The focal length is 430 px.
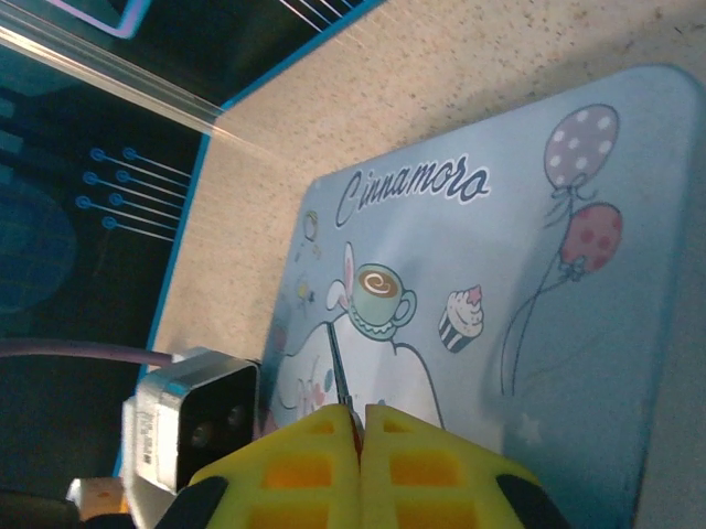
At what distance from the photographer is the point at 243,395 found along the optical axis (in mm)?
176

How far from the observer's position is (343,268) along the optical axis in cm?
16.0

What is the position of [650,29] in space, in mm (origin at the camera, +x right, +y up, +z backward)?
(124, 101, -180)

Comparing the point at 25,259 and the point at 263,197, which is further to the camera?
the point at 25,259

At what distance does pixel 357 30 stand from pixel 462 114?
18.5cm

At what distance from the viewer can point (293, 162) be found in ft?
1.345

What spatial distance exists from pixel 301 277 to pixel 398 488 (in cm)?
13.2

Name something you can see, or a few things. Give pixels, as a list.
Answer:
- thin dark metal key [339, 373]

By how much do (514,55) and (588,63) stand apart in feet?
0.151

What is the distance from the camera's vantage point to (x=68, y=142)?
609mm

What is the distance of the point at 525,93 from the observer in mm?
221

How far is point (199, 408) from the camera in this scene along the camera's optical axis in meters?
0.154

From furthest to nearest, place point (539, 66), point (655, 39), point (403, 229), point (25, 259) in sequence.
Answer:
point (25, 259) > point (539, 66) > point (655, 39) > point (403, 229)

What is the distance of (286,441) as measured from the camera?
2.94 inches

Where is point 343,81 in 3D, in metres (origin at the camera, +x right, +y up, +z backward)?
(-0.010, 0.164, -0.375)

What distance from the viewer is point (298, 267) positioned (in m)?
0.191

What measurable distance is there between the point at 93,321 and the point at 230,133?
1.120ft

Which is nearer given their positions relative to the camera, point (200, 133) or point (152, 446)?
point (152, 446)
